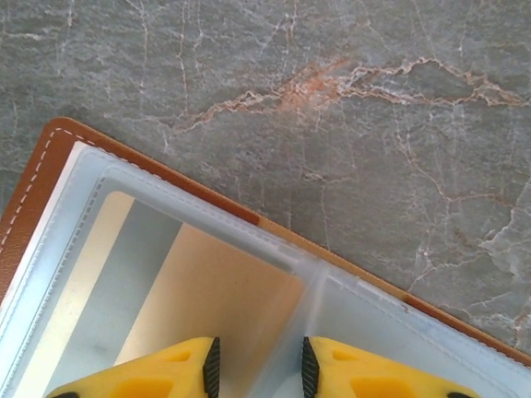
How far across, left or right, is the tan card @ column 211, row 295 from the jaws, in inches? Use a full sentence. Seen from the wrist camera, the tan card @ column 211, row 295 is offset from the fingertips by 0.5 inches left.
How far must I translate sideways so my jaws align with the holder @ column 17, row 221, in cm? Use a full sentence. Lining my fingers up with the holder @ column 17, row 221 takes a sideways move of 6.6 centimeters left.
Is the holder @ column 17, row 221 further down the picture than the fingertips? No.
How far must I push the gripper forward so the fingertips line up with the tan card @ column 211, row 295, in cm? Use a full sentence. For the fingertips to be even with the tan card @ column 211, row 295, the arm must advance 1.0 centimeters.
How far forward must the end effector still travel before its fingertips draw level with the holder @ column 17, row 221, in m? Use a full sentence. The remaining forward travel before the fingers are even with the holder @ column 17, row 221 is 0.017 meters.
